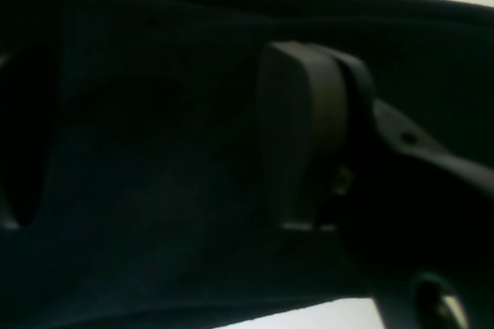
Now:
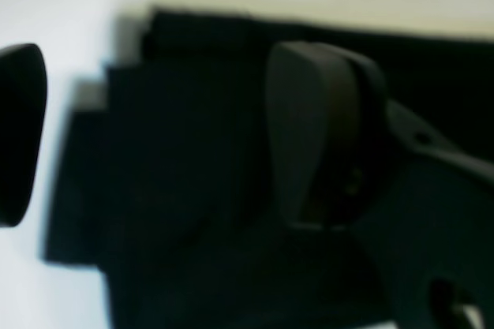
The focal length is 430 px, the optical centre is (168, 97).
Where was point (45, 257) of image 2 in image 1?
out of view
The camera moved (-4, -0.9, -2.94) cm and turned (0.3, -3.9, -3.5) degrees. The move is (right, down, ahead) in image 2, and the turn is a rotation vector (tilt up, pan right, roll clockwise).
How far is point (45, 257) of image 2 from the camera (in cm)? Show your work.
Match in image 1: out of view, so can't triangulate
Depth by eye ≈ 16.4 cm
